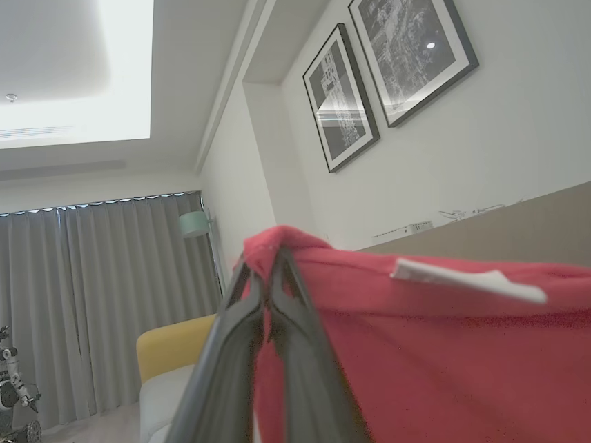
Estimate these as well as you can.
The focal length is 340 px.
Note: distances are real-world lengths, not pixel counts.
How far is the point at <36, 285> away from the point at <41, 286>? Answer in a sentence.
The point at <36, 285> and the point at <41, 286> sit about 3.8 centimeters from each other.
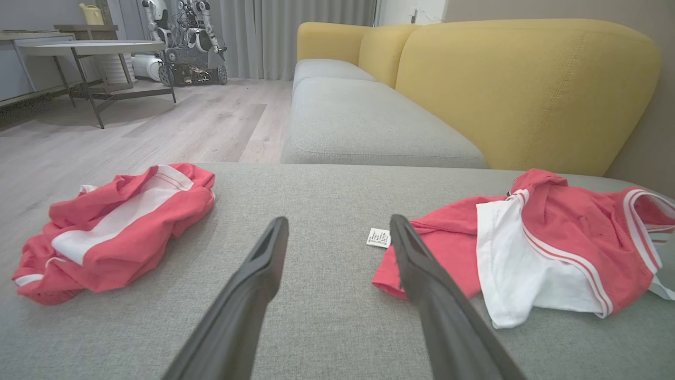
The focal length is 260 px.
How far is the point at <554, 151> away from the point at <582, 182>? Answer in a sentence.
The point at <554, 151> and the point at <582, 182> sit about 15.4 centimeters from each other.
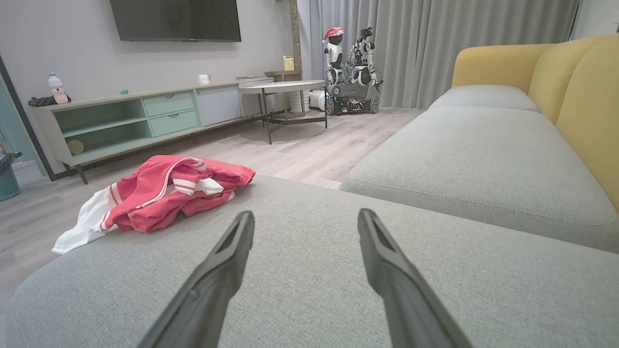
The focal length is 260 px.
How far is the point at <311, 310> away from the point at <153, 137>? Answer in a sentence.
The point at <311, 310> and the point at <153, 137> sit about 217.9 centimeters from each other.
